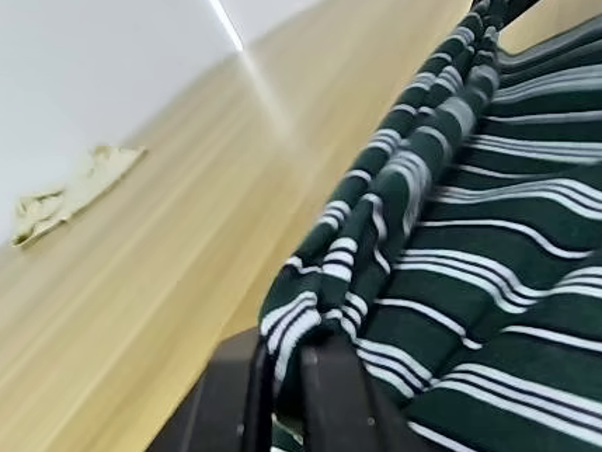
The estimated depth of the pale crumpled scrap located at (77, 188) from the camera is 0.63 m.
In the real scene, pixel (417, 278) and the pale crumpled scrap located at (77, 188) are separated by 0.62 m, point to point.
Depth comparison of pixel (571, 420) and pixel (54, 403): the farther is pixel (54, 403).
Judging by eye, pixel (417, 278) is 0.15 m from the camera.
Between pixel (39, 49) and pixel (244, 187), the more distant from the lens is pixel (39, 49).
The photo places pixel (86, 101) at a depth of 0.74 m.
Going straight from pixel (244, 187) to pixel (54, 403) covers 0.21 m.
